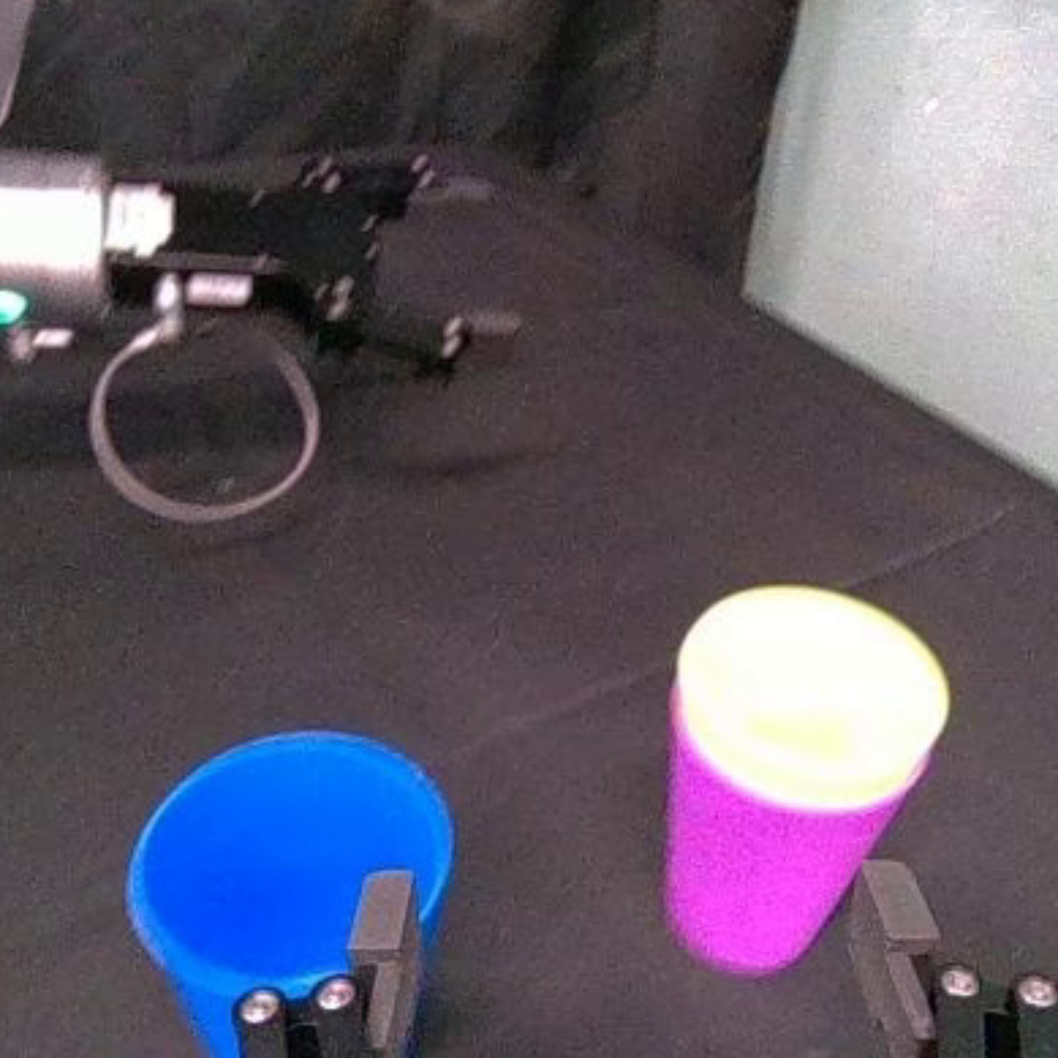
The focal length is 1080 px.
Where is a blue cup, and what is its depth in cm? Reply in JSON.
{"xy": [251, 863], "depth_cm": 25.3}
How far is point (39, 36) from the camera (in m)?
0.696
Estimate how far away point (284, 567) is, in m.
0.421
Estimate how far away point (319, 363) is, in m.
0.554
